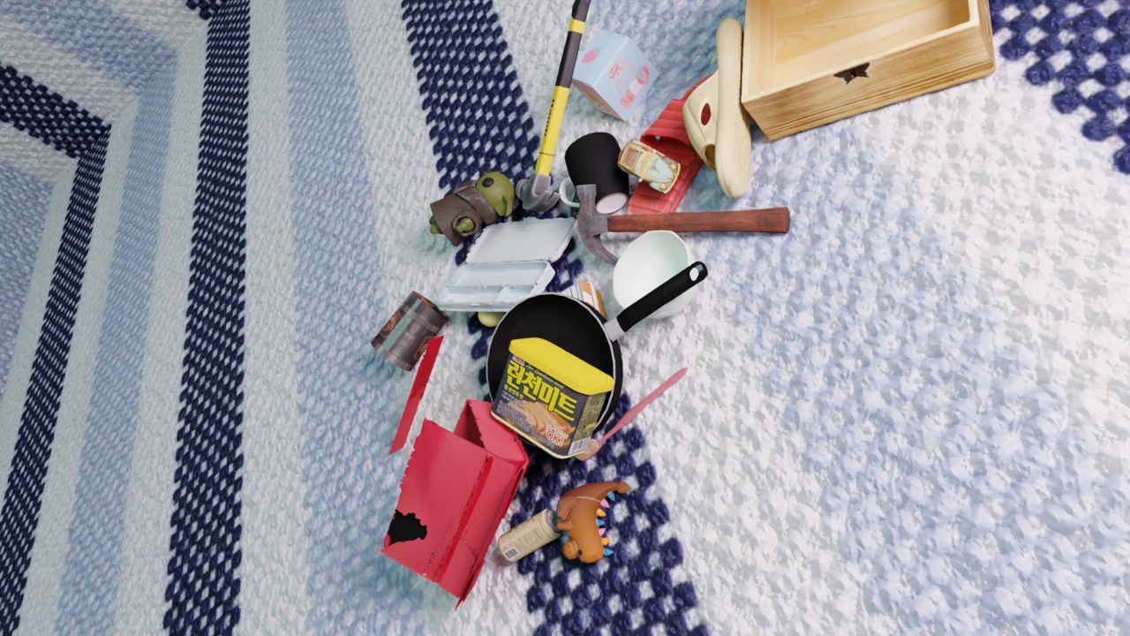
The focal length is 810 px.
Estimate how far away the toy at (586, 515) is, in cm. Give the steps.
Edge pixels: (594, 482), (594, 563)
True size ~ 9.8 cm
Size in the image = 563 - 482 = 81 px
Depth = focal length * true size / size in the image = 810 * 9.8 / 81 = 98.0 cm
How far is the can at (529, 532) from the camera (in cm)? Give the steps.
Edge pixels: (499, 552), (556, 520)
True size ~ 8.3 cm
Size in the image = sqrt((556 - 499)**2 + (552 - 520)**2) = 65 px
Depth = focal length * true size / size in the image = 810 * 8.3 / 65 = 103.4 cm
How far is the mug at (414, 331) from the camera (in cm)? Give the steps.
Edge pixels: (431, 302), (388, 361)
True size ~ 12.1 cm
Size in the image = sqrt((431 - 388)**2 + (361 - 302)**2) = 73 px
Depth = focal length * true size / size in the image = 810 * 12.1 / 73 = 134.3 cm
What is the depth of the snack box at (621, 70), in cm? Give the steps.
Edge pixels: (581, 50), (645, 96)
True size ~ 12.3 cm
Size in the image = sqrt((645 - 581)**2 + (96 - 50)**2) = 79 px
Depth = focal length * true size / size in the image = 810 * 12.3 / 79 = 126.1 cm
